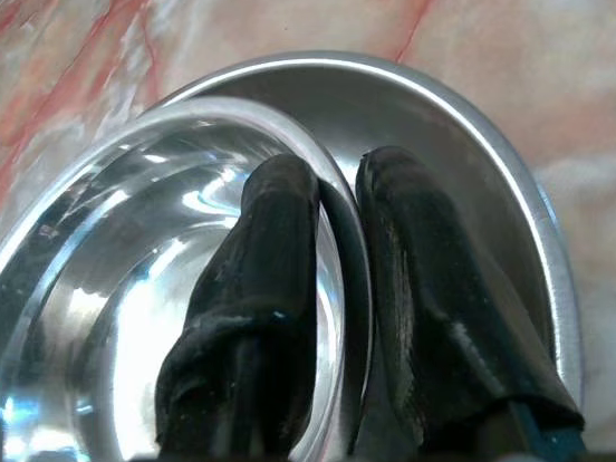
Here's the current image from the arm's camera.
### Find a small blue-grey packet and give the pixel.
no small blue-grey packet in view

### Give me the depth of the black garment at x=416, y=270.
no black garment in this image

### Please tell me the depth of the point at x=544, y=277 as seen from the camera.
10.5 cm

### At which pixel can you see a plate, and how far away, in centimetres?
x=481, y=140, 13.2 cm

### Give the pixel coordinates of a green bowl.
green bowl not found

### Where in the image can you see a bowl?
x=134, y=240

